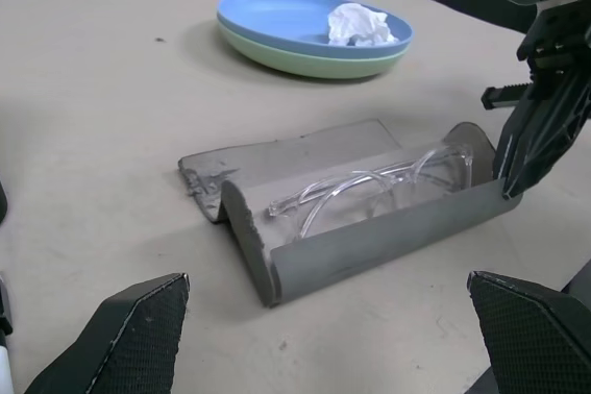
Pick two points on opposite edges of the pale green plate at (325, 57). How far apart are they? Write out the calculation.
True size ≈ 14.1 cm
Endpoints: (232, 45), (390, 67)
Size in the image = √((390 - 232)² + (67 - 45)²) = 160 px
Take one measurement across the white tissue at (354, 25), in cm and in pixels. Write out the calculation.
True size ≈ 5.5 cm
Endpoints: (329, 25), (387, 25)
Size in the image = 387 - 329 = 58 px
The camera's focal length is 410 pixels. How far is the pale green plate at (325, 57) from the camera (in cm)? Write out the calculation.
Depth = focal length × true size / size in the image = 410 × 14.1 / 160 = 36.1 cm
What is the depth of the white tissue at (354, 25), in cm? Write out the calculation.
Depth = focal length × true size / size in the image = 410 × 5.5 / 58 = 38.9 cm
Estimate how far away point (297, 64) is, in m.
0.339
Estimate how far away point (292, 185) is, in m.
0.229
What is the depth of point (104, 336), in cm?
6.8
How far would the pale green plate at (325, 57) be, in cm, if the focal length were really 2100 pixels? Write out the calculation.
Depth = focal length × true size / size in the image = 2100 × 14.1 / 160 = 185.1 cm
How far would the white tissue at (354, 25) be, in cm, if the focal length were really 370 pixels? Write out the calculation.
Depth = focal length × true size / size in the image = 370 × 5.5 / 58 = 35.1 cm
